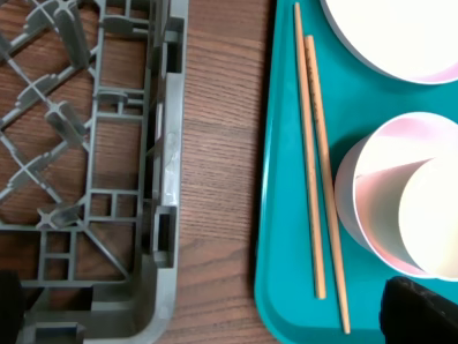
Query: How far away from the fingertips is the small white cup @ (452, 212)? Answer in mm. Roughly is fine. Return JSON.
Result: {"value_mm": 204}
